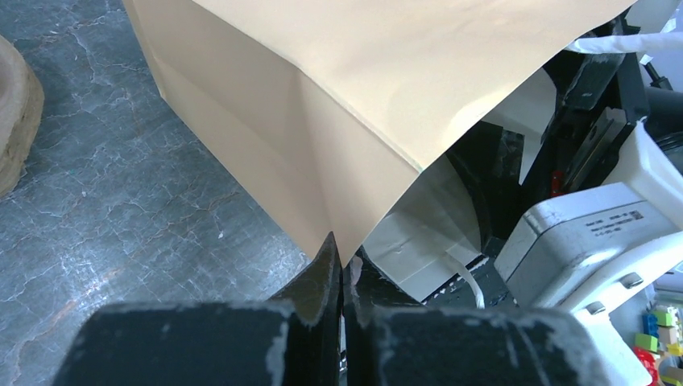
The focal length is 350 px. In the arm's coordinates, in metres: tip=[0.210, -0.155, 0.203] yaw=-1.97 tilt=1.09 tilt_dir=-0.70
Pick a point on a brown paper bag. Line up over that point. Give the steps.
Brown paper bag: at (325, 90)
Going straight down, the gripper lands at: (242, 238)
Offset right in the image: about -0.028 m, after correcting for the viewing angle (in raw pixels, the point is right of the landing spot)
Offset up in the image: about 0.045 m
Image right, in the arm's axes = (cos(yaw), sin(yaw)) = (cos(-1.97), sin(-1.97)) = (-0.389, -0.921)
Image up, in the arm's axes = (-sin(yaw), cos(yaw)) = (0.921, -0.389)
Move = offset right * image right + offset up * image up = -0.028 * (-0.389, -0.921) + 0.045 * (0.921, -0.389) = (0.052, 0.008) m
Goal = tip + move = (0.210, -0.155) + (0.052, 0.008) = (0.262, -0.147) m
Length of the move = sqrt(0.052^2 + 0.008^2) = 0.053 m
Lined up before moving (within 0.02 m)? 0.053 >= 0.02, so no
